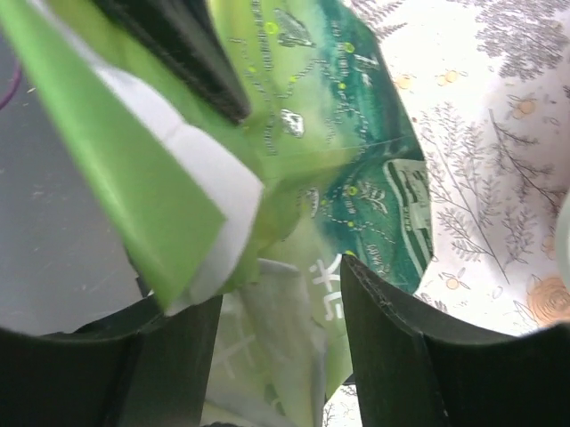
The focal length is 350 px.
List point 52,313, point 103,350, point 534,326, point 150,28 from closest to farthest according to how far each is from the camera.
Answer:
point 103,350, point 150,28, point 534,326, point 52,313

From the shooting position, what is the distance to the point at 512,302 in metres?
0.28

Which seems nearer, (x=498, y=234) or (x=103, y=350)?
(x=103, y=350)

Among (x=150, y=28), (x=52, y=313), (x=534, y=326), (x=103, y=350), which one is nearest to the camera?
(x=103, y=350)

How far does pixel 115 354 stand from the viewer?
0.06 m

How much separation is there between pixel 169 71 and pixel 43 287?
17.27 inches

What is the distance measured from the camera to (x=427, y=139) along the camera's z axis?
28.9cm

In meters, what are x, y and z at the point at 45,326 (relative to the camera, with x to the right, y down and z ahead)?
(-0.288, 0.131, 0.416)

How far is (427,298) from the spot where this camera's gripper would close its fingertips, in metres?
0.20

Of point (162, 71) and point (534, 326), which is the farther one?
point (534, 326)

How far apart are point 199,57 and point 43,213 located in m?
0.42

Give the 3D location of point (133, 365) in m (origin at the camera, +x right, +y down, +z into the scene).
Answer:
(-0.027, 0.026, 0.062)

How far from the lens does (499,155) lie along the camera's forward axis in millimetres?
275

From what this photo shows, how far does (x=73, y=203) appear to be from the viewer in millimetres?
397

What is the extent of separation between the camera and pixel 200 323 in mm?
110

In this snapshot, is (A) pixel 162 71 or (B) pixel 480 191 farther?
(B) pixel 480 191

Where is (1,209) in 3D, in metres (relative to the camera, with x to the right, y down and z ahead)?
(-0.353, -0.010, 0.430)

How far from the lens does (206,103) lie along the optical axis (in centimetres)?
9.6

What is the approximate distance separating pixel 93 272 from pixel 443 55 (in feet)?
1.35

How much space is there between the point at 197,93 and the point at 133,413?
0.08m

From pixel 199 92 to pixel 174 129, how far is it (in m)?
0.04

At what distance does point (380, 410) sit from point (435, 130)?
0.832 ft

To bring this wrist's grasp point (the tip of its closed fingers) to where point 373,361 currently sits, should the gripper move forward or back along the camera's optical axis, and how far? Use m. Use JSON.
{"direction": "back", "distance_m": 0.055}

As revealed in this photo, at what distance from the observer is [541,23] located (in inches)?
10.39

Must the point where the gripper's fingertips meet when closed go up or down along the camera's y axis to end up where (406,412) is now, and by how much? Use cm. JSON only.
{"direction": "down", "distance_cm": 2.1}

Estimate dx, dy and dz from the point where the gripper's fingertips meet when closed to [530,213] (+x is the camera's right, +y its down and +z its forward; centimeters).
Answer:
(19.3, -2.2, 12.1)

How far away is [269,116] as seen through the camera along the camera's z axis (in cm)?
12.8
